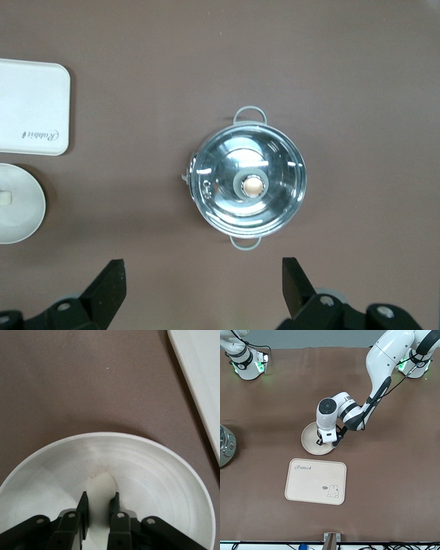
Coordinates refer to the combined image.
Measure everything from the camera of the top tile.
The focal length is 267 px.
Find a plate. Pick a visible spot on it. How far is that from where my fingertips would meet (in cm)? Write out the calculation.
Where the fingertips would meet: at (204, 262), depth ≈ 16.4 cm
Plate: at (17, 213), depth ≈ 66.0 cm
Ahead = object depth − fingertip depth = 66.0 − 16.4 = 49.6 cm
Right of the fingertips ≈ -50.0 cm
Down from the fingertips ≈ 5.9 cm
Distance = √(ahead² + right² + down²) = √(49.6² + (-50.0)² + 5.9²) = 70.7 cm
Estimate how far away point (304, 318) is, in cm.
9.3
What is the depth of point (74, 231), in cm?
67.5
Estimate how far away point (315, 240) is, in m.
0.706
